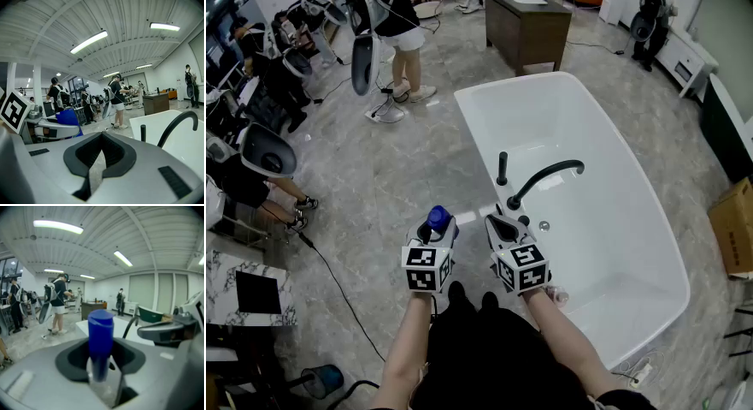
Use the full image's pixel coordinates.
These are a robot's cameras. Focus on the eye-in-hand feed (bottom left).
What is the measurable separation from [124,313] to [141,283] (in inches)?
83.07

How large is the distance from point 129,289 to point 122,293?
99.9 cm

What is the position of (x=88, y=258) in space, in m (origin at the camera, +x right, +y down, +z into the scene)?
(-0.605, -2.421, 2.369)

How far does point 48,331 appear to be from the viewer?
1.254 meters

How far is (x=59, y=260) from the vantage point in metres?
2.215

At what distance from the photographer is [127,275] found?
3633mm

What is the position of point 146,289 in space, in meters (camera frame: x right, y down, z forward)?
(2.551, -1.072, 2.907)

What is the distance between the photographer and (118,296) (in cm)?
309.5

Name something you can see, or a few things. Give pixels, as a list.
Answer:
- bottle (100,342)

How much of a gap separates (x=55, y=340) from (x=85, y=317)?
1.155 meters

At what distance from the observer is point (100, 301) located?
5094 millimetres

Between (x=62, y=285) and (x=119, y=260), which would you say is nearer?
(x=62, y=285)

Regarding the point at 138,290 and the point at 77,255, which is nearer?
the point at 77,255

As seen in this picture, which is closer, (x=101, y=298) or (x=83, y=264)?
(x=83, y=264)

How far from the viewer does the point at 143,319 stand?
8.802ft

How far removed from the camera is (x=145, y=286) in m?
2.953

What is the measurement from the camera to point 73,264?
2897 millimetres

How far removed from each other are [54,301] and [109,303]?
146.57 inches
